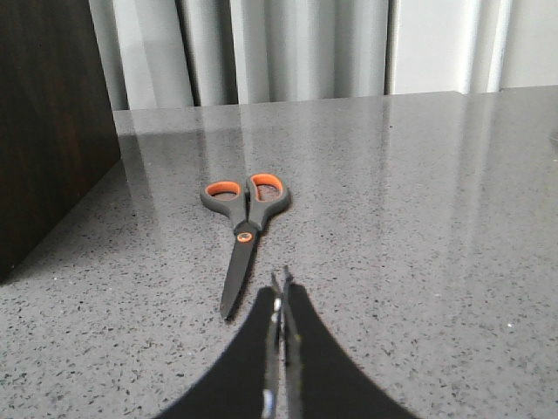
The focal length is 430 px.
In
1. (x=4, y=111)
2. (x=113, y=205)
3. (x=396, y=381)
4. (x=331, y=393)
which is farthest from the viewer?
(x=113, y=205)

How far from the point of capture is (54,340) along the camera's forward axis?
230mm

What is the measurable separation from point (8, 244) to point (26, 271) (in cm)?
2.2

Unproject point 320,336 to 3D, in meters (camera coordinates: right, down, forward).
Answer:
(0.008, 0.027, 0.085)

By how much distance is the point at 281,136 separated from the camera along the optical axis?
0.556 metres

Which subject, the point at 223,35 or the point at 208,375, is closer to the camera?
the point at 208,375

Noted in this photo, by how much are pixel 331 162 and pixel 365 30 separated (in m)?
0.342

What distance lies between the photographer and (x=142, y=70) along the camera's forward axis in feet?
2.265

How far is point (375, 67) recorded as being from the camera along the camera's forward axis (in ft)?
2.364

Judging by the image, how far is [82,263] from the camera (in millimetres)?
298

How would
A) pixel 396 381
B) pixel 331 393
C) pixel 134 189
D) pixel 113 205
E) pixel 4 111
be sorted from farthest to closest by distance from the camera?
1. pixel 134 189
2. pixel 113 205
3. pixel 4 111
4. pixel 396 381
5. pixel 331 393

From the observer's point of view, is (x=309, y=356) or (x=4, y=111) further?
(x=4, y=111)

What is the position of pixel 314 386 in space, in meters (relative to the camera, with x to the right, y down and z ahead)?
(0.005, 0.030, 0.069)

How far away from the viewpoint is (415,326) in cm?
22.9

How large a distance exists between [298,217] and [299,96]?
0.436 metres

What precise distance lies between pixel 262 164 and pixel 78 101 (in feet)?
0.612

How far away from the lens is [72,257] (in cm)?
30.4

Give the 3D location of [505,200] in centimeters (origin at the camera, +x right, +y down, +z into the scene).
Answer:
(18.7, 0.0, 36.1)

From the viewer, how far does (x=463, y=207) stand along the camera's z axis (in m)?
0.352

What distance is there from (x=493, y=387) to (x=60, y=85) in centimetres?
37.4

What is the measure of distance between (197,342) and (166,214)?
0.162m

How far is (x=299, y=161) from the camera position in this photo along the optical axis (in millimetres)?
470

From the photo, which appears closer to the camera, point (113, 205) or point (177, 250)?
point (177, 250)
